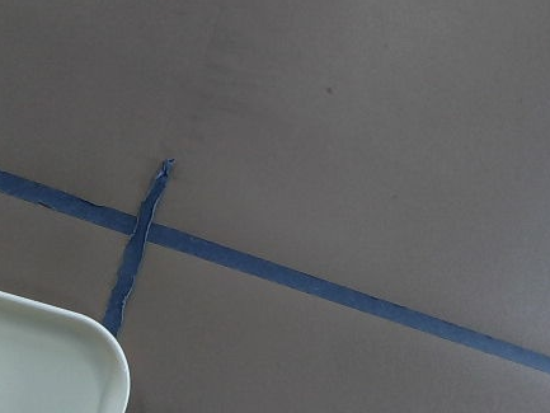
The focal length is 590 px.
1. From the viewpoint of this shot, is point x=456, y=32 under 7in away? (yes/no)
No
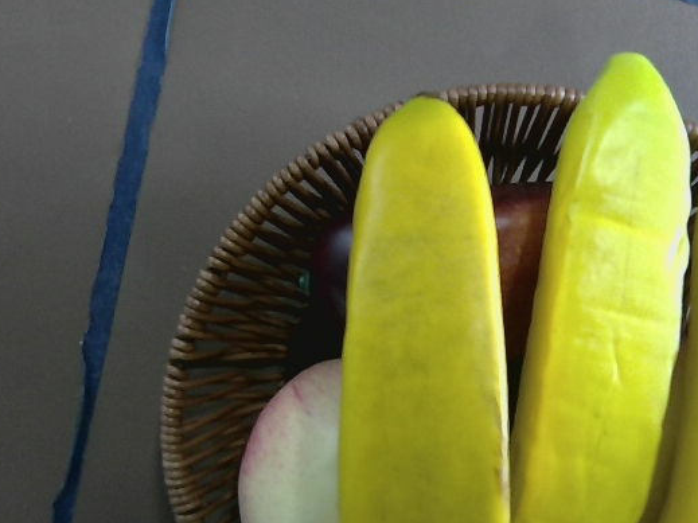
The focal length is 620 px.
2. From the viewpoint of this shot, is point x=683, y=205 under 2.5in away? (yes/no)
No
